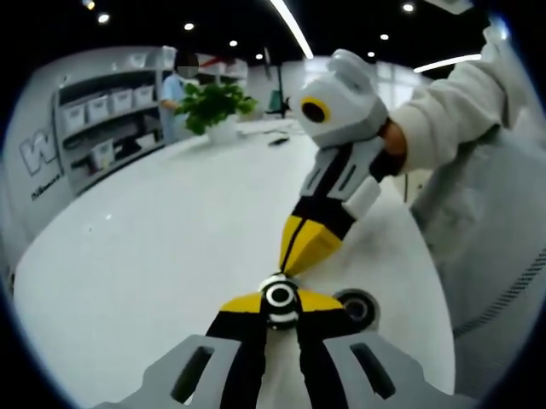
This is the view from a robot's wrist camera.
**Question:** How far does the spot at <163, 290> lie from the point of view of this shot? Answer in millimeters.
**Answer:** About 143 mm.

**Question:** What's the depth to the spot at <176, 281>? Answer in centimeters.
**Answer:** 15.3 cm.

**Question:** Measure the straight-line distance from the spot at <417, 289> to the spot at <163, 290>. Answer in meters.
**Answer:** About 0.248 m.

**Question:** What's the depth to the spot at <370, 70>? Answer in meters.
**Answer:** Looks like 0.104 m.

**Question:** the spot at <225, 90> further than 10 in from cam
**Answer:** yes

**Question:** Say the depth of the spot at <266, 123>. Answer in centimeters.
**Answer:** That's 139.5 cm.

